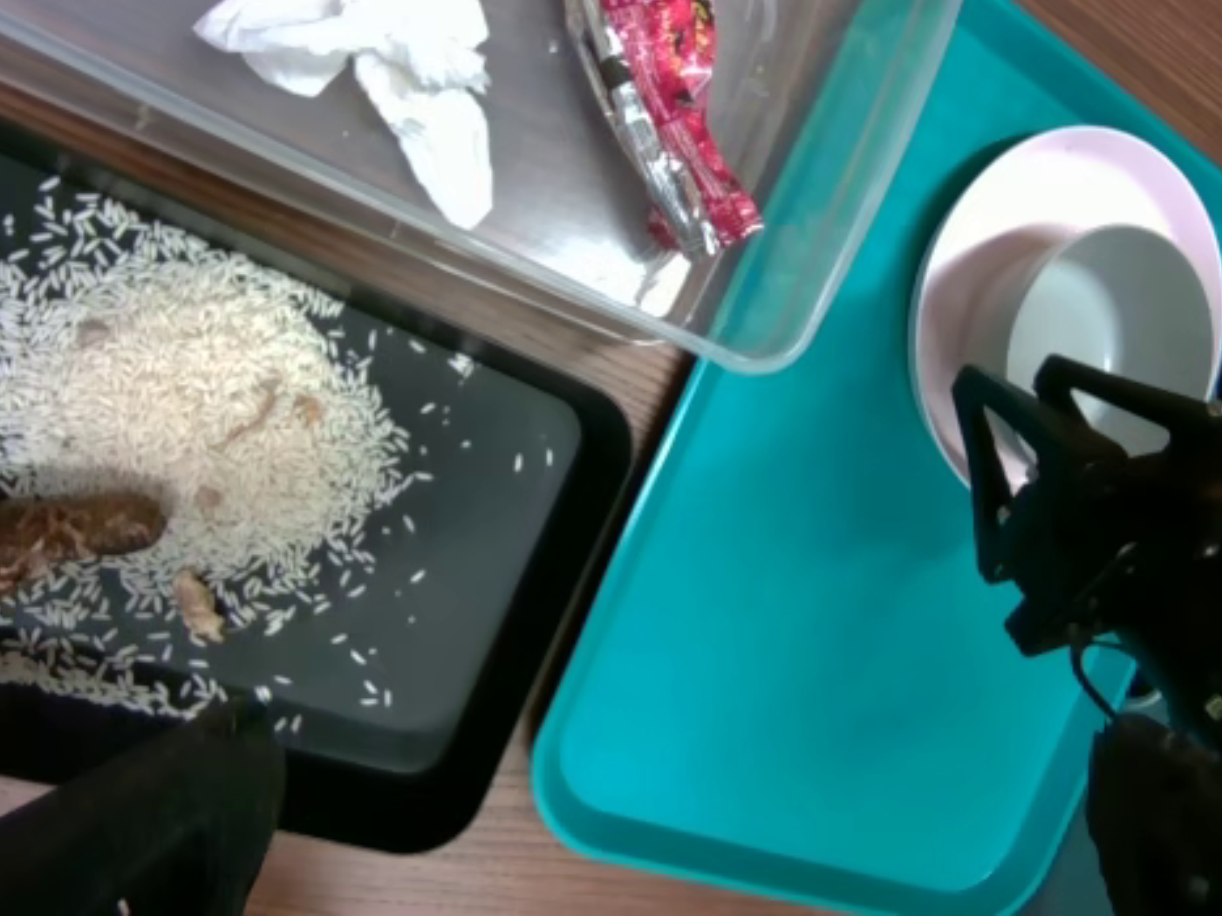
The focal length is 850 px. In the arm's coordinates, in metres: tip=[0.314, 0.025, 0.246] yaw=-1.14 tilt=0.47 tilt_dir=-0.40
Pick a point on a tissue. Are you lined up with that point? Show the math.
Tissue: at (399, 24)
Going straight down, the gripper lands at: (457, 445)
Error right in the picture ≈ -0.019 m
Error up in the picture ≈ 0.136 m
Picture right, in the arm's axes = (cos(yaw), sin(yaw)) = (cos(-1.14), sin(-1.14)) = (0.418, -0.909)
Picture up, in the arm's axes = (-sin(yaw), cos(yaw)) = (0.909, 0.418)
Move = error right × picture right + error up × picture up = -0.019 × (0.418, -0.909) + 0.136 × (0.909, 0.418) = (0.116, 0.074) m
New position = tip + move = (0.314, 0.025) + (0.116, 0.074) = (0.430, 0.099) m
Length of the move = √(0.116² + 0.074²) = 0.138 m
Lined up (within 0.02 m)? 0.138 ≥ 0.02, so no
